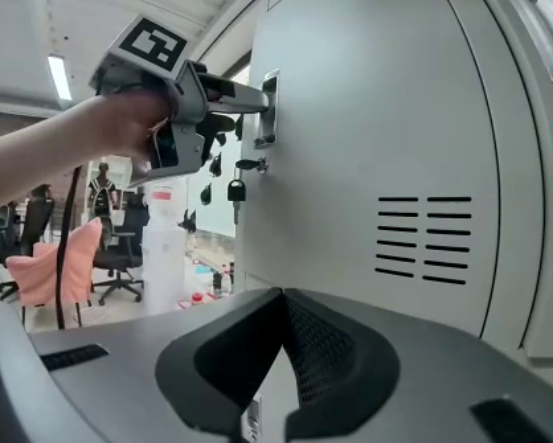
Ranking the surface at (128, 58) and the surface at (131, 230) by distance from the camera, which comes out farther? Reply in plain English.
The surface at (131, 230) is more distant.

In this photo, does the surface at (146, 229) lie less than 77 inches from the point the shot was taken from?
Yes

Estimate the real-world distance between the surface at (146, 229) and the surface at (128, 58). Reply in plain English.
Close to 62 inches.

